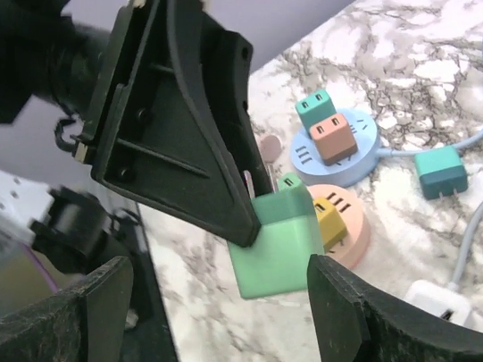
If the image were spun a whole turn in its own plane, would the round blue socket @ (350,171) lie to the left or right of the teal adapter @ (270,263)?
Right.
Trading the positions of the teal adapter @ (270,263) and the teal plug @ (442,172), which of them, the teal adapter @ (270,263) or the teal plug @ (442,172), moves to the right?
The teal adapter.
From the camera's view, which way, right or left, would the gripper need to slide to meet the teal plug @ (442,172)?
Right.
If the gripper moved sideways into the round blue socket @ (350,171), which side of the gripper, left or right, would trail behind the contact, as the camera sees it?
Left.
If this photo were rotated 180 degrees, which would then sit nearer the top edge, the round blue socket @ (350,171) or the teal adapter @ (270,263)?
The teal adapter.
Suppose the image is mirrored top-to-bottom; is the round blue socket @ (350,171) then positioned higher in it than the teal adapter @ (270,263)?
No.
